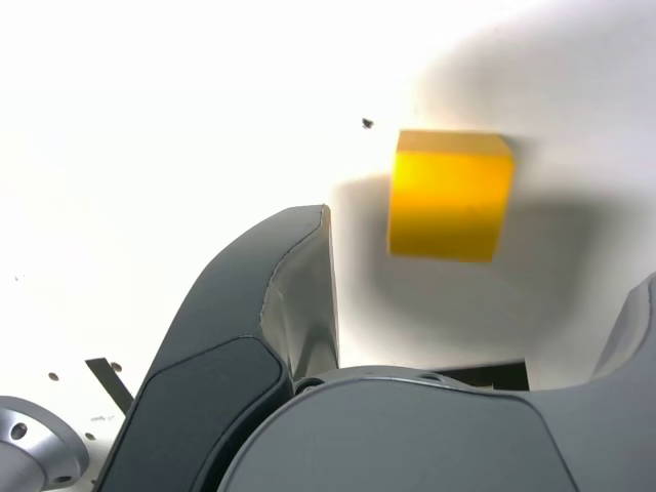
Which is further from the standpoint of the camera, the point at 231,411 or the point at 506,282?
the point at 506,282

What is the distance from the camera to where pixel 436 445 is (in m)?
0.052

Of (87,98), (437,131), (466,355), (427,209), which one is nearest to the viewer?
(427,209)

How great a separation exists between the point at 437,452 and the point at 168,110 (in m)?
0.182

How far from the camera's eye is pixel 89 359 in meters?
0.283

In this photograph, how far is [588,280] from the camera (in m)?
0.183

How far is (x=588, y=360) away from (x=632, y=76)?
136 millimetres

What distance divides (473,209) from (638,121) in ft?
0.250

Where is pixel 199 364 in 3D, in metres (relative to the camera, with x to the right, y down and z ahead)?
(-0.022, 0.021, 0.071)

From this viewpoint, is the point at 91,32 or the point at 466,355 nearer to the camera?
the point at 91,32

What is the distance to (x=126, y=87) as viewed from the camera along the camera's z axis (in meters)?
0.183

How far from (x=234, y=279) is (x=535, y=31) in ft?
0.455

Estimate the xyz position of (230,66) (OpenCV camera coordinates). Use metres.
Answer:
(-0.040, -0.077, 0.169)

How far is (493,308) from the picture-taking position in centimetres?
19.9

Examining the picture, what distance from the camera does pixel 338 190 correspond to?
18.6 centimetres

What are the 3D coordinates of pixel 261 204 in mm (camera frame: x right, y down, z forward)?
(-31, -21, 198)

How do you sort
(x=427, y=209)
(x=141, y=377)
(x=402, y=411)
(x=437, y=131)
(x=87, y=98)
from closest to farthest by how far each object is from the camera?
(x=402, y=411)
(x=427, y=209)
(x=437, y=131)
(x=87, y=98)
(x=141, y=377)

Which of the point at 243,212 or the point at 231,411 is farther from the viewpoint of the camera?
the point at 243,212

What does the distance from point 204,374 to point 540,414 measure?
5.3cm

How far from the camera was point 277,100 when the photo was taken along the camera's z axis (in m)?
0.173

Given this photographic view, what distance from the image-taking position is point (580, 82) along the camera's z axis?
0.147 m

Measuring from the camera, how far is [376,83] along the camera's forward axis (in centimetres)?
16.1

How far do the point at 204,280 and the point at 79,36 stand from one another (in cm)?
15.5
